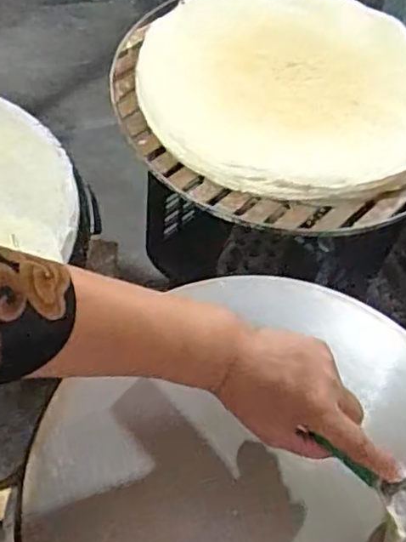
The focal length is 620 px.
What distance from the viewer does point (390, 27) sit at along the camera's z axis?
0.721m

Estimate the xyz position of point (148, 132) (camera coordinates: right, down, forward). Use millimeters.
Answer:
(-62, -158, 705)

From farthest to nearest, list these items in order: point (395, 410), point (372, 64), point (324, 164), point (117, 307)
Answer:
point (372, 64)
point (324, 164)
point (395, 410)
point (117, 307)

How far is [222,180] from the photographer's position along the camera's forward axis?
0.653 metres

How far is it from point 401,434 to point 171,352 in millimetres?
238

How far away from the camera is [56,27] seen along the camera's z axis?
1899mm

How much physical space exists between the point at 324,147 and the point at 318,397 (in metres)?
0.314

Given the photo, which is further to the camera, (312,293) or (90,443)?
(312,293)

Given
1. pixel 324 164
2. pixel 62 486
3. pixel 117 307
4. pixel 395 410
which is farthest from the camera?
pixel 324 164

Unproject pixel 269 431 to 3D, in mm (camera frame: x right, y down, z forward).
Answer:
(46, 111, 438)

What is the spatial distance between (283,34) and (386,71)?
131 millimetres

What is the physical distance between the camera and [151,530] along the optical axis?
46.5 centimetres

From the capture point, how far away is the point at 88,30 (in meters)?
1.859

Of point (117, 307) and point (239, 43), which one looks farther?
point (239, 43)

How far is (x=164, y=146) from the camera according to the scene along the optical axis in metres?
0.685

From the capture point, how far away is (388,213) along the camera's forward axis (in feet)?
2.131

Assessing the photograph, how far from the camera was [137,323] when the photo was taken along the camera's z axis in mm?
411

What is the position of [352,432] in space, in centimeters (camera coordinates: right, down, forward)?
(9.8, 10.6, 41.7)

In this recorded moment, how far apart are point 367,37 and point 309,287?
13.44 inches

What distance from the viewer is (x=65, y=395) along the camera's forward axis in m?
0.515

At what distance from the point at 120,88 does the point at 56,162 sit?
0.532 feet

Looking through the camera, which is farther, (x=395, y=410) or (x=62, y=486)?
(x=395, y=410)

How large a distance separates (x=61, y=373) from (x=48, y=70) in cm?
165.5
